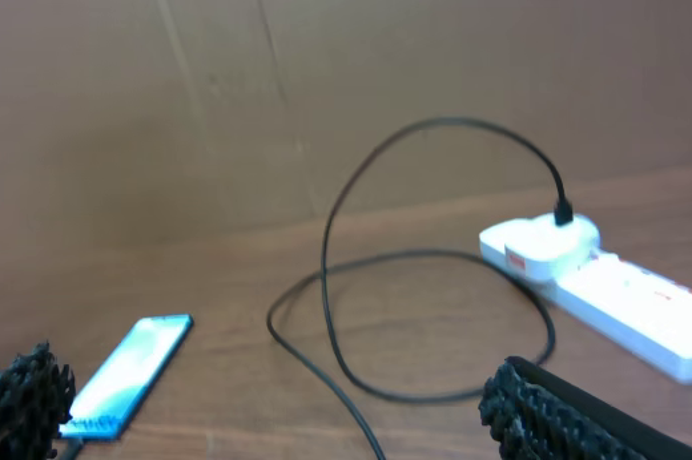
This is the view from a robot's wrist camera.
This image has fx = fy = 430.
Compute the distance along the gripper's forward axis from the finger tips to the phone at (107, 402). 217 millimeters
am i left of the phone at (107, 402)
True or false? false
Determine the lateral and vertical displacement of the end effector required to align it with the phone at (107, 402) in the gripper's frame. 168 millimeters to the left and 247 millimeters down
